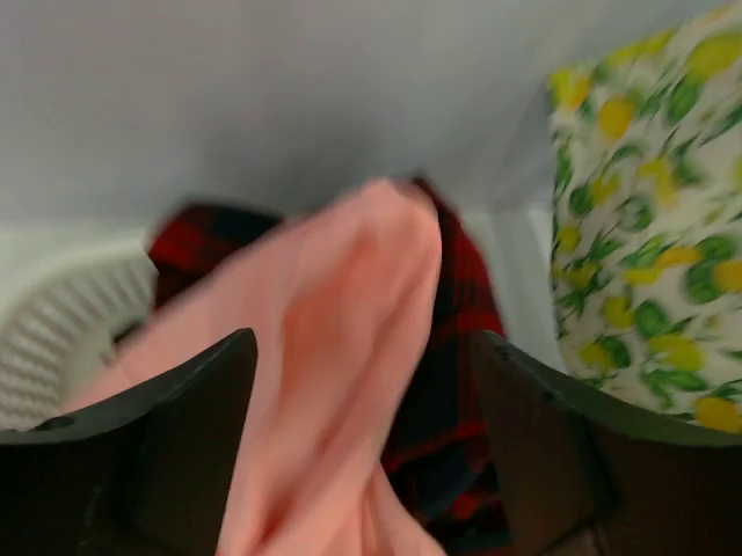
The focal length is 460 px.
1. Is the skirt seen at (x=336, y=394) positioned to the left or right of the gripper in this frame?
left
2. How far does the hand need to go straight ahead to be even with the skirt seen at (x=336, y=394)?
around 1 centimetre
